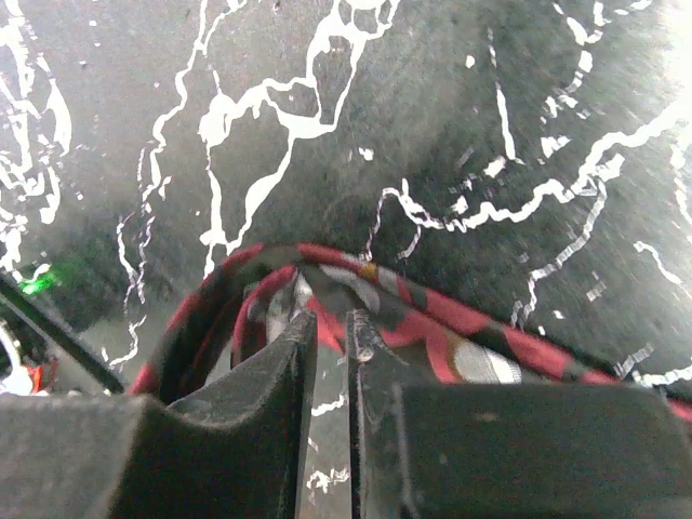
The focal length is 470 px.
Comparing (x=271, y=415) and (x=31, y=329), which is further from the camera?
(x=31, y=329)

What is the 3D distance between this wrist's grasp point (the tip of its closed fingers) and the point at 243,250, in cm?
4.6

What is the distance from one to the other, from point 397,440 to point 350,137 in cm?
11.6

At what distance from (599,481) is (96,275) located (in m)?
0.258

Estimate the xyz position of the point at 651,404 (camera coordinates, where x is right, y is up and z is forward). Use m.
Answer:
(0.022, -0.010, 0.033)

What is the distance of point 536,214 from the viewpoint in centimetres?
12.7

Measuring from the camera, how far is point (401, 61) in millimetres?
126

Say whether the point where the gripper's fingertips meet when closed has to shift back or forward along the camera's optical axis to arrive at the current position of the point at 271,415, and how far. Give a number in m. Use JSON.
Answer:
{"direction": "back", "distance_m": 0.064}

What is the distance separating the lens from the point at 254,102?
0.153 meters

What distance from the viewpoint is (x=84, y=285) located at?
0.834ft

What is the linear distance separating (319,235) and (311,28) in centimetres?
6.5

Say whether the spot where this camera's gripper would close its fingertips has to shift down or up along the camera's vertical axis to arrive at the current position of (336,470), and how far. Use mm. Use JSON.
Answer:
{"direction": "down", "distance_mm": 81}

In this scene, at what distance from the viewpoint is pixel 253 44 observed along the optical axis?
0.475ft

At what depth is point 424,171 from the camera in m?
0.137

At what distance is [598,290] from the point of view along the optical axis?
5.03 inches

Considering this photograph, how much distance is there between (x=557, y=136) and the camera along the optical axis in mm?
117

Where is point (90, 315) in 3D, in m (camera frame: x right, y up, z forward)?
(-0.144, -0.031, 0.264)

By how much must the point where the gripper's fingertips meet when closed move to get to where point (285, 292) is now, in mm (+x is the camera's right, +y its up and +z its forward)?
(-15, 8, 16)

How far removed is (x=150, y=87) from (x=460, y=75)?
0.114 meters

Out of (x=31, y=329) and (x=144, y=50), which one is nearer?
(x=144, y=50)

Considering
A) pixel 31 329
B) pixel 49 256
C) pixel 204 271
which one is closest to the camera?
pixel 204 271

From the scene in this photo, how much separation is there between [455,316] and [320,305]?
4.7 cm

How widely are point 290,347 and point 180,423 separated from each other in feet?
0.229

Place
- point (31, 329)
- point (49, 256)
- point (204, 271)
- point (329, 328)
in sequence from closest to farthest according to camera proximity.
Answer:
1. point (329, 328)
2. point (204, 271)
3. point (49, 256)
4. point (31, 329)

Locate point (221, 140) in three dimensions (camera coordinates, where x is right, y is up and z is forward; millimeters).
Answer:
(-44, 42, 167)

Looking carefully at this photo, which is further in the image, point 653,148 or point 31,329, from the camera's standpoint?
point 31,329

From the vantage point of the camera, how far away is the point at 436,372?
0.481 ft
